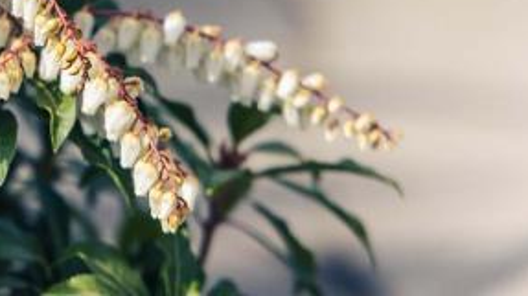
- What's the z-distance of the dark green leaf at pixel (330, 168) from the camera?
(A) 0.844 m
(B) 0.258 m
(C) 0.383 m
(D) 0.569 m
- (D)
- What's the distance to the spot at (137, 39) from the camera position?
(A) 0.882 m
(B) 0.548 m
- (B)
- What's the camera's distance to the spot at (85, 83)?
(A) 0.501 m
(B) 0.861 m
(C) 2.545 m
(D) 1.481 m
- (A)
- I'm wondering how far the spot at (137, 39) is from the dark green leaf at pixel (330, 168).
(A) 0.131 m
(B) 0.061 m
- (B)
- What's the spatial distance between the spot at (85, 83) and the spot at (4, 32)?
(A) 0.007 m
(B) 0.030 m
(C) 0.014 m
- (B)
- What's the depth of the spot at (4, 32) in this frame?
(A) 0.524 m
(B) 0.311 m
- (A)
